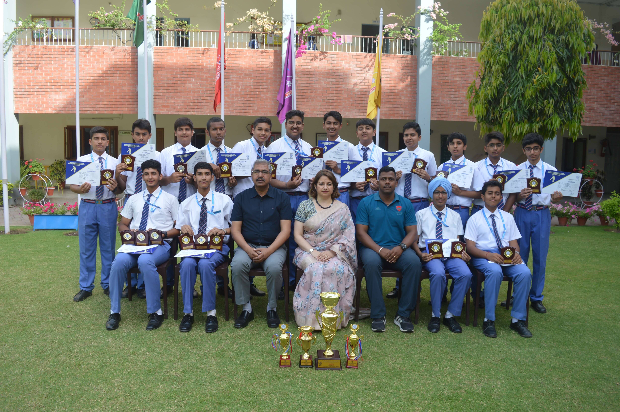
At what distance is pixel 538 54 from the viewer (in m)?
8.42

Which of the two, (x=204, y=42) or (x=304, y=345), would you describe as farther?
(x=204, y=42)

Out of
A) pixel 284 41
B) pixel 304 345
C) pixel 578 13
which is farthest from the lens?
pixel 284 41

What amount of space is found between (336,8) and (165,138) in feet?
25.0

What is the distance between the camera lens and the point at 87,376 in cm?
329

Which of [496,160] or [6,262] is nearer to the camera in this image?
[496,160]

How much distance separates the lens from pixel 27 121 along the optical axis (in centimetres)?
1605

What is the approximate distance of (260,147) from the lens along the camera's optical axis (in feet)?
17.5

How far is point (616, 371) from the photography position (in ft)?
11.6

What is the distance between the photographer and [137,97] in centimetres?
1267

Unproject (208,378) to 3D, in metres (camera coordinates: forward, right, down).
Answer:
(3.30, -0.75, 1.28)

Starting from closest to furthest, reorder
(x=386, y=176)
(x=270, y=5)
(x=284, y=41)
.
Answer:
(x=386, y=176)
(x=284, y=41)
(x=270, y=5)

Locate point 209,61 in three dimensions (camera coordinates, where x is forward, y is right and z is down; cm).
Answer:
(1247, -282, -404)

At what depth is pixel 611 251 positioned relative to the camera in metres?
8.05

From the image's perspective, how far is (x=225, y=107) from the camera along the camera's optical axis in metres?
12.8

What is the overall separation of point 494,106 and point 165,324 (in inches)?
306

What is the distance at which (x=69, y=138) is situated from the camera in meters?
16.3

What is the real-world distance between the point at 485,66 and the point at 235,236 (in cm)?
709

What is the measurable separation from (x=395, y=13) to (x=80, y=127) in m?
11.5

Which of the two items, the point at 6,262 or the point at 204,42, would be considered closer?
the point at 6,262

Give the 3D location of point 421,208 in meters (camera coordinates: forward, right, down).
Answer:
(5.27, 1.32, 0.02)

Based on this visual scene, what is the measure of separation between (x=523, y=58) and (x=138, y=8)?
819 centimetres

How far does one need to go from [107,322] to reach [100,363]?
2.67ft
